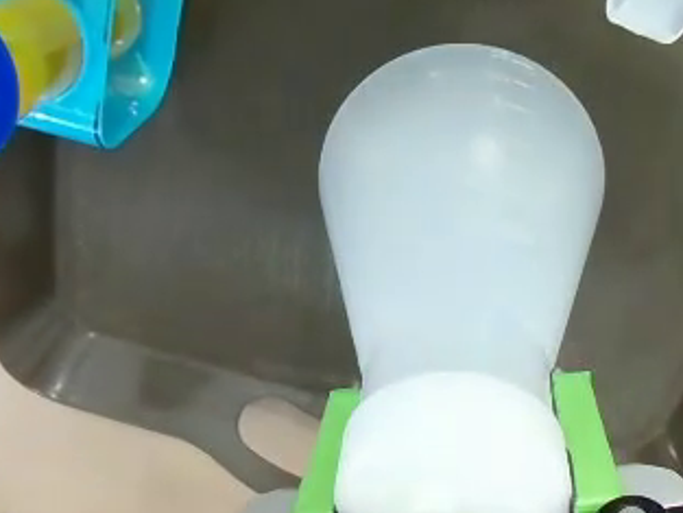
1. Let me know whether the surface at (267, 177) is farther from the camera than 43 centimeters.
No
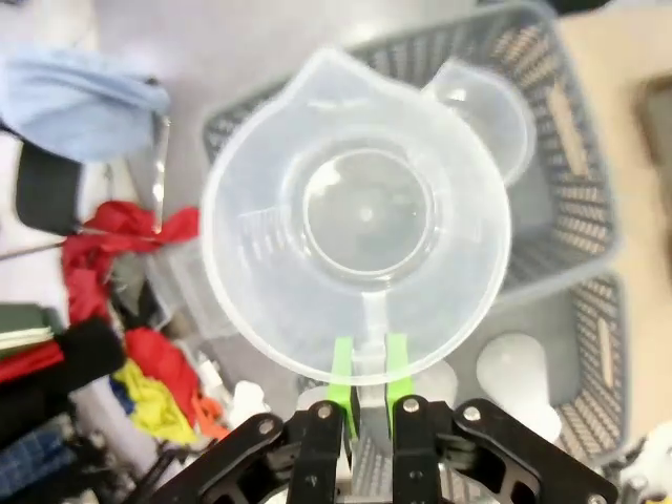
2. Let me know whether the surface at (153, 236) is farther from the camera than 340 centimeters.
No
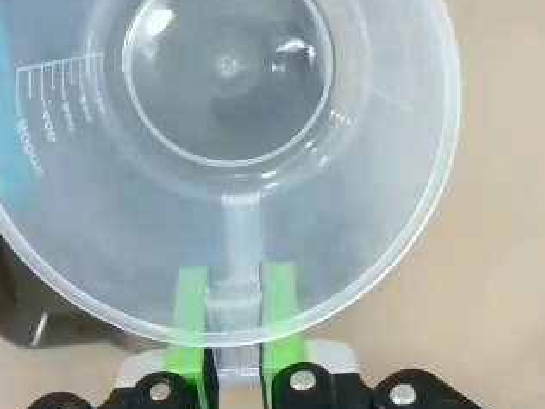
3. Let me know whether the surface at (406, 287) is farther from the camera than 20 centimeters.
Yes
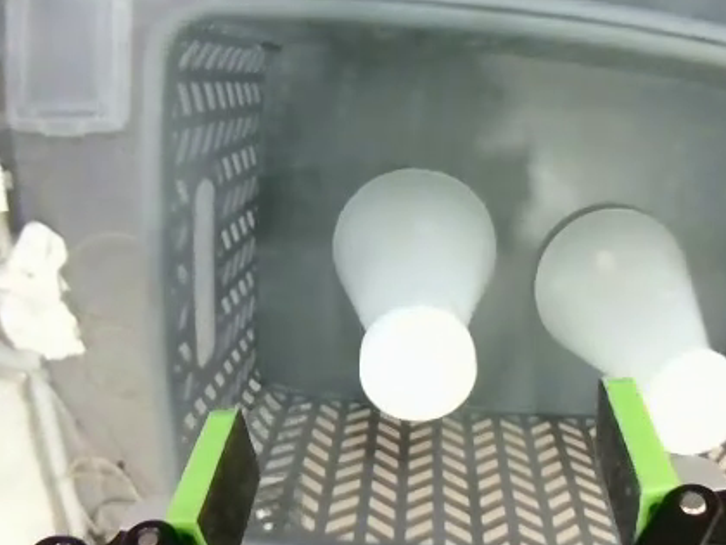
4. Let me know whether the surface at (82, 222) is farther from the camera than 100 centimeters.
Yes
